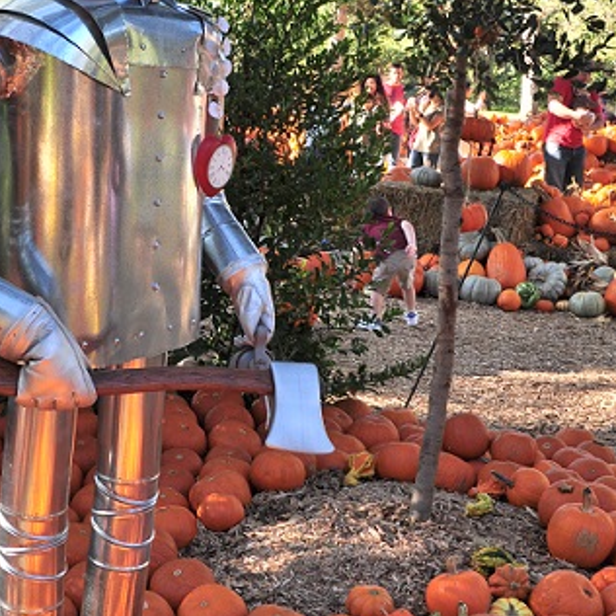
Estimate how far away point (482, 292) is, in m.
9.63
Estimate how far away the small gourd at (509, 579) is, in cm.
377.5
